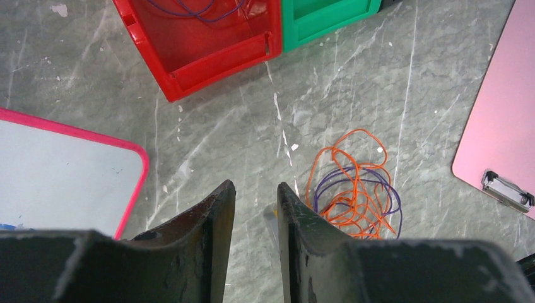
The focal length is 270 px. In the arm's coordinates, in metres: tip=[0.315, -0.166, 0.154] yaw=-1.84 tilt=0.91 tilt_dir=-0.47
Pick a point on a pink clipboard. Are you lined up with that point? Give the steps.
Pink clipboard: pixel (496, 146)
Going straight down, the gripper lands at: (226, 169)
Error right in the image ≈ 0.380 m
Error up in the image ≈ 0.031 m
Image right, in the arm's axes = (cos(yaw), sin(yaw)) = (cos(-1.84), sin(-1.84)) = (-0.266, -0.964)
Image up, in the arm's axes = (-sin(yaw), cos(yaw)) = (0.964, -0.266)
Move = error right × image right + error up × image up = 0.380 × (-0.266, -0.964) + 0.031 × (0.964, -0.266) = (-0.071, -0.375) m
New position = tip + move = (0.315, -0.166) + (-0.071, -0.375) = (0.244, -0.541) m
Length of the move = √((-0.071)² + (-0.375)²) = 0.382 m
Lined up (within 0.02 m)? 0.382 ≥ 0.02, so no
